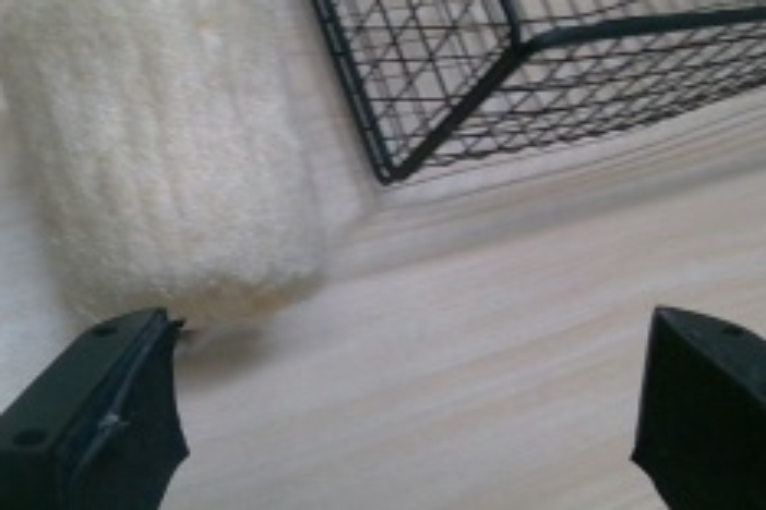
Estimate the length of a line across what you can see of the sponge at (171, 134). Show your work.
Real span ≈ 5.5 cm
Edge pixels: (36, 177), (283, 100)
Span in the image = √((283 - 36)² + (177 - 100)²) = 259 px
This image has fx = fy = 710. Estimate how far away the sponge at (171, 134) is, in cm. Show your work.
Distance = focal length × real span / span in the image = 710 × 5.5 / 259 = 15.1 cm
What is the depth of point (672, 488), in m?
0.092
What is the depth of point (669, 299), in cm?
25.1
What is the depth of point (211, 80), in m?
0.145
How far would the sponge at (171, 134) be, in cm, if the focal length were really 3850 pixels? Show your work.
Distance = focal length × real span / span in the image = 3850 × 5.5 / 259 = 81.8 cm
